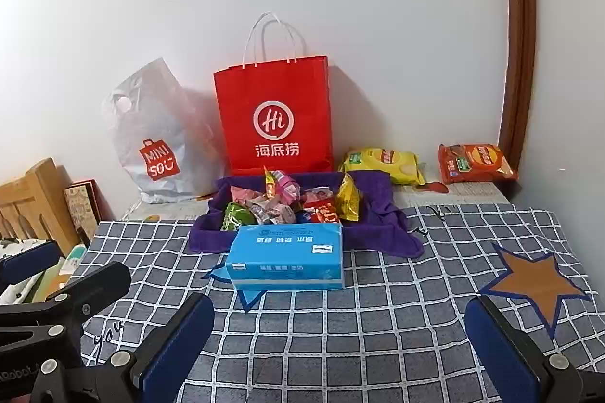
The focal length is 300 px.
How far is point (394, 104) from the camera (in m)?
0.667
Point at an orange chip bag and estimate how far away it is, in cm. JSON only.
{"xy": [463, 163], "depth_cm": 64.8}
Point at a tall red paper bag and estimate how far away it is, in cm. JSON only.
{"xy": [274, 106], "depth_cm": 55.4}
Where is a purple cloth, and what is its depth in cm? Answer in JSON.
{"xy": [378, 228], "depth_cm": 44.7}
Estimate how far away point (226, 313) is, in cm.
36.1
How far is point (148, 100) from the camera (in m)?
0.465
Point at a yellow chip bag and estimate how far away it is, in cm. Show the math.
Location: (402, 167)
Opposite edges: (344, 160), (419, 170)
Span in the image = √((419 − 344)² + (170 − 160)²) = 76 px
Actual span ≈ 16.7 cm
Depth = focal length × actual span ÷ span in the image = 300 × 16.7 ÷ 76 = 65.9 cm
